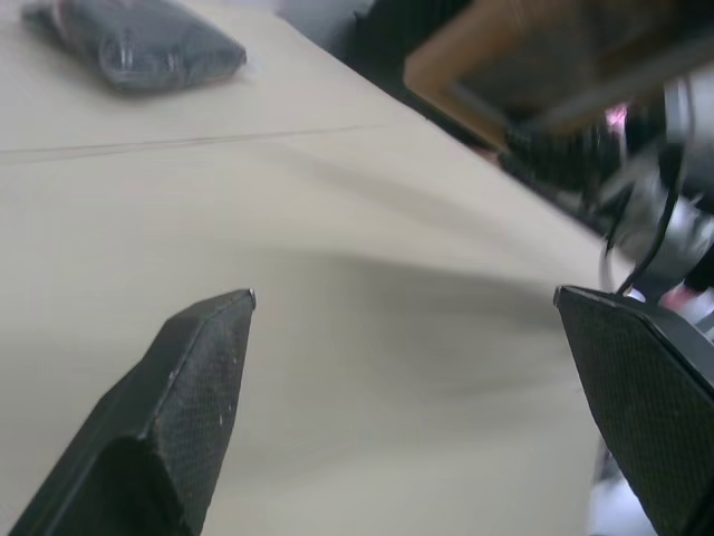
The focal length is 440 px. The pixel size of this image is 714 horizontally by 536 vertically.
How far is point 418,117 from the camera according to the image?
2.205 ft

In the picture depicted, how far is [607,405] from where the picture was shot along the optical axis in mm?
79

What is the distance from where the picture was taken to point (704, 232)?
0.318 meters

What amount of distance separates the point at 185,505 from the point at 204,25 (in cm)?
50.7

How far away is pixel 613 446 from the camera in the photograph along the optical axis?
0.253 ft

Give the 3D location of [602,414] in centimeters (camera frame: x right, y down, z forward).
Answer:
(4.6, 2.7, 8.1)

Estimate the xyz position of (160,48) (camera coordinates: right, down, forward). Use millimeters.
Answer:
(-169, -190, 374)

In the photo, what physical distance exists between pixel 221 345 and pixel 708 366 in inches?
3.00

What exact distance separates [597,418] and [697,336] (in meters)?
0.024

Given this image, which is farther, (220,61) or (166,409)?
(220,61)

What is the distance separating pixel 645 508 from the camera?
0.224 feet

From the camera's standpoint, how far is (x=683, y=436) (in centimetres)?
6.2

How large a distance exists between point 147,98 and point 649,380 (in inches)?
16.62

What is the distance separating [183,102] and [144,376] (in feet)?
1.333

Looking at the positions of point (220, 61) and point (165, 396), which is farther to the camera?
point (220, 61)

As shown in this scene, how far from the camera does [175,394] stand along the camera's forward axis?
2.37 inches

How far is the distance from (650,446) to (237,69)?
0.512 meters

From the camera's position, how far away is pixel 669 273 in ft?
1.095

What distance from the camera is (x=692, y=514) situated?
0.061 m

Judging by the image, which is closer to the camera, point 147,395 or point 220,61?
point 147,395

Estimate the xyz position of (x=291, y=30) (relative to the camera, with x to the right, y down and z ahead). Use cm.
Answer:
(-11.2, -41.1, 75.0)
